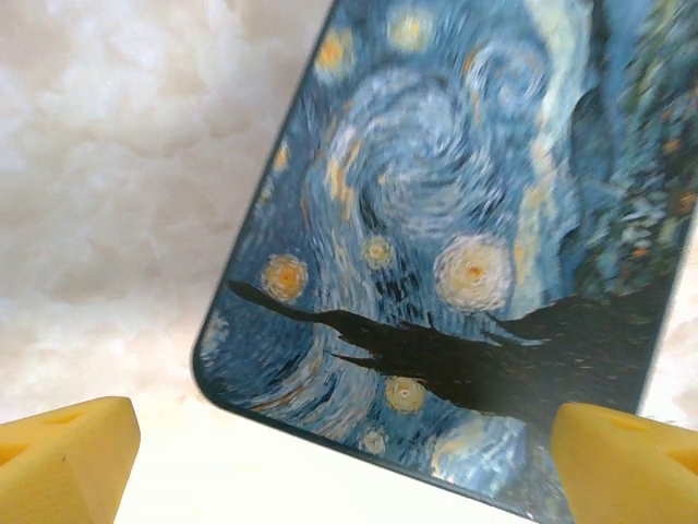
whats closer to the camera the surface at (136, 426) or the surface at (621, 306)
the surface at (136, 426)

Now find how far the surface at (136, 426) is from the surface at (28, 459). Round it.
about 3 cm

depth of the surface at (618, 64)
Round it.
about 13 cm

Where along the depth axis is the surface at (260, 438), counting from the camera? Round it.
about 19 cm

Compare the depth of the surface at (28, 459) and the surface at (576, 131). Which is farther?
the surface at (576, 131)

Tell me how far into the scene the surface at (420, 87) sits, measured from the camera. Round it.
about 13 cm

